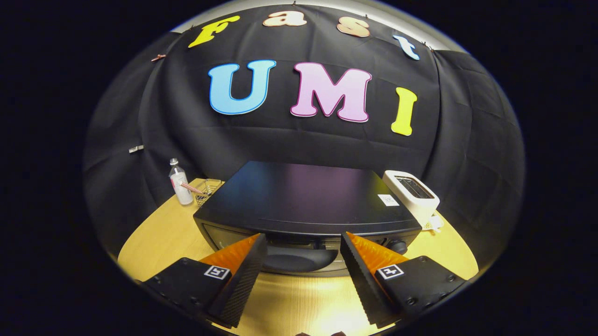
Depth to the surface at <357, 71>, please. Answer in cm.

Approx. 53.0 cm

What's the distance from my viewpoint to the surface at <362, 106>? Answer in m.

Approx. 0.615 m

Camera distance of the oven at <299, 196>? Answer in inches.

Approx. 9.3 in

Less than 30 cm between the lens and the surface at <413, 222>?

Yes

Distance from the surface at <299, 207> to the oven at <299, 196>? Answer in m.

Approx. 0.030 m

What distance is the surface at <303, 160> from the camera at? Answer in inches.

Approx. 27.8 in

